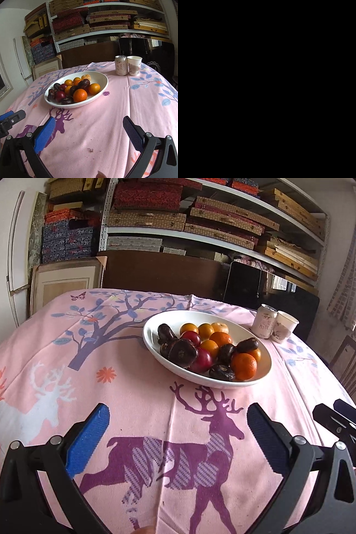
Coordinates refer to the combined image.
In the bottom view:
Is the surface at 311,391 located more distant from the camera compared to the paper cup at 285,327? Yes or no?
no
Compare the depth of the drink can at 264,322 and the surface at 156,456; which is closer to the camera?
I'd say the surface at 156,456.
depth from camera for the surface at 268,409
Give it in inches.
It's 9 inches away.
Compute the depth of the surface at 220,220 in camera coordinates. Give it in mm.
Close to 857 millimetres.
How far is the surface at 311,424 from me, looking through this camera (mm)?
Depth: 209 millimetres.
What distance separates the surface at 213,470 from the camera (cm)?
Its depth is about 15 centimetres.
